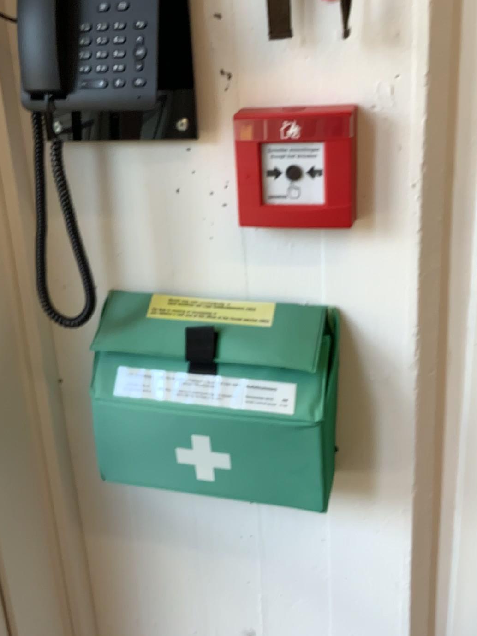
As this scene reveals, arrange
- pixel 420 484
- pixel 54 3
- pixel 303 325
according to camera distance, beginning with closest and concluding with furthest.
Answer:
pixel 54 3 < pixel 303 325 < pixel 420 484

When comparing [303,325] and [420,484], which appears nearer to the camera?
[303,325]

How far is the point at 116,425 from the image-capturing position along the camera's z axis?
0.96 meters

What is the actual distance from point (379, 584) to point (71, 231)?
0.65 m

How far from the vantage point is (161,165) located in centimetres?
91

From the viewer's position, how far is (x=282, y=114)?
2.70 feet

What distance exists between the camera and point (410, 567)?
3.51 feet

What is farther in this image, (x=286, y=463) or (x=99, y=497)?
(x=99, y=497)

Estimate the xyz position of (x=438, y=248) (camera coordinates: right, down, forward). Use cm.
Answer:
(24, -8, 90)

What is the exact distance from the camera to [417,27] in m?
0.77

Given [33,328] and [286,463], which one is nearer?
[286,463]

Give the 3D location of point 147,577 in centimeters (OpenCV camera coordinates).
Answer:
(-14, 41, 120)

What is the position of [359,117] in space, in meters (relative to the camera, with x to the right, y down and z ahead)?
(0.13, -0.22, 0.82)

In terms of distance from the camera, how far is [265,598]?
115 cm

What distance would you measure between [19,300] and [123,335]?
0.54ft

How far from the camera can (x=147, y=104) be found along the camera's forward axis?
30.6 inches

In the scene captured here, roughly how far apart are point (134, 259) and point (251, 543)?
46 cm

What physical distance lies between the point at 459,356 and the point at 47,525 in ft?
2.12

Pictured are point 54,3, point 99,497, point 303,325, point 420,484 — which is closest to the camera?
point 54,3

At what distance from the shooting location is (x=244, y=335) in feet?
2.96

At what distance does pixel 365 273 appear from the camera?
0.90m

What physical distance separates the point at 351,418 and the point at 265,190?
1.08ft

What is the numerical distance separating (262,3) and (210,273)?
0.33m
